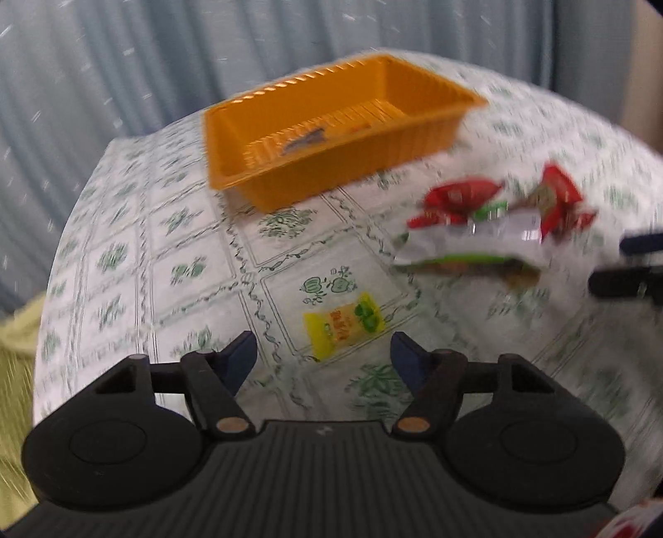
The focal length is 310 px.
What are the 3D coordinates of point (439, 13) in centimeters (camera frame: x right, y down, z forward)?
(37.1, -79.4, 69.6)

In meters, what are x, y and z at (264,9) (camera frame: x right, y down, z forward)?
(-0.140, -0.599, 0.543)

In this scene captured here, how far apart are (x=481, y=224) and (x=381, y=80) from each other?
30.0cm

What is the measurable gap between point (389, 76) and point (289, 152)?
0.805 feet

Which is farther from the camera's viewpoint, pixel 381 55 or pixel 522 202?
pixel 381 55

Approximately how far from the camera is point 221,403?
0.226 feet

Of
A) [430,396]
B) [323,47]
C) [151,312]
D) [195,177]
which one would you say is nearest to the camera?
[430,396]

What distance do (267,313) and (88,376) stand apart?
17.9cm

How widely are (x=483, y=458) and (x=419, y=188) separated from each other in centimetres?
25.2

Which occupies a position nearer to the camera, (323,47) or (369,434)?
(369,434)

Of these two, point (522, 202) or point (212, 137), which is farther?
point (212, 137)

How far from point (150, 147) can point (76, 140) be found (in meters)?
0.270

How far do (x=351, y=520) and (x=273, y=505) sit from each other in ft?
0.042

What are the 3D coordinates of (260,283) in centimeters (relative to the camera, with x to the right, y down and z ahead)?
(-4.7, 1.6, 23.1)

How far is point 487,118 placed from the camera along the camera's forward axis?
0.335m

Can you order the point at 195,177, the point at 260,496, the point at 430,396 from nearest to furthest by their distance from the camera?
the point at 260,496 → the point at 430,396 → the point at 195,177

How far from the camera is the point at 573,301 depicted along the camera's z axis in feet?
0.521

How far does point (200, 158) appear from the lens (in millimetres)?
406

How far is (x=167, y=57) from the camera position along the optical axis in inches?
21.97

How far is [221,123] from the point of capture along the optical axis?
35.0cm

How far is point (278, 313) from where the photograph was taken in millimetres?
209

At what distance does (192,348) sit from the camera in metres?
0.203

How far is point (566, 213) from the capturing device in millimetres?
170
